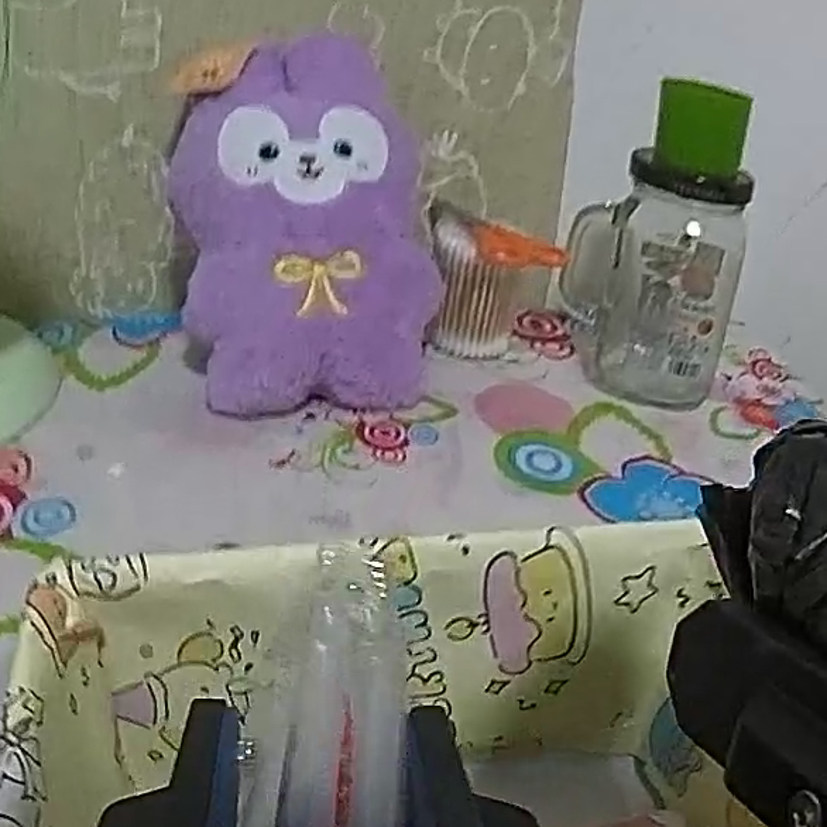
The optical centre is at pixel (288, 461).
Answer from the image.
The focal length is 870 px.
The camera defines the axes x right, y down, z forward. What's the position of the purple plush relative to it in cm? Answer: -0.3, -17.1, 42.5
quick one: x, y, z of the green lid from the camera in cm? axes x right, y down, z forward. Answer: 20.6, -20.1, 39.0
